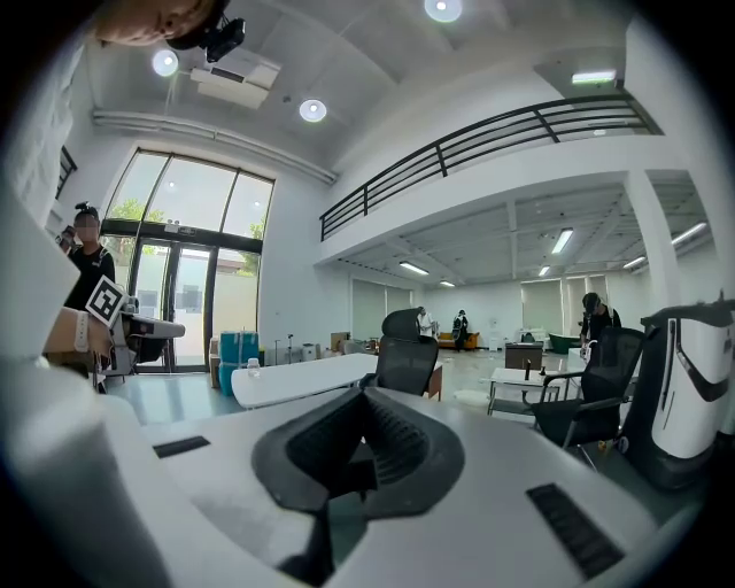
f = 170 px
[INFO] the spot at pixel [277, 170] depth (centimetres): 324.6
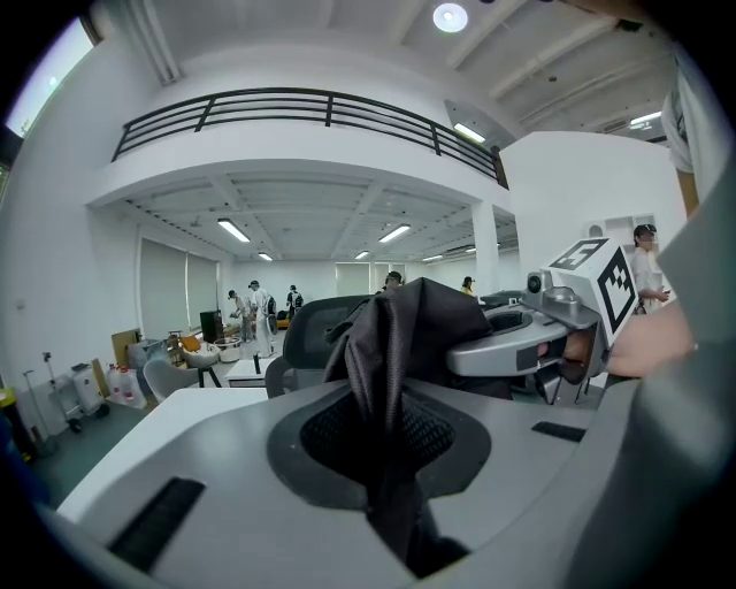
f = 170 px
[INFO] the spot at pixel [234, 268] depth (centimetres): 413.0
